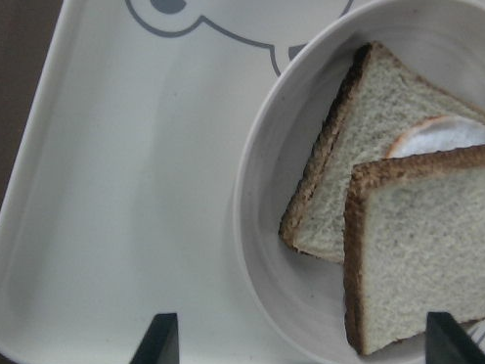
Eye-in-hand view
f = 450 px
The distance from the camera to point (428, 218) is 0.21 m.
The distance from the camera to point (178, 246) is 0.23 m.
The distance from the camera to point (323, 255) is 0.24 m.
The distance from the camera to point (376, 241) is 0.21 m.
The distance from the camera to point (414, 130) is 0.23 m.
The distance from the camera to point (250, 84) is 0.23 m.
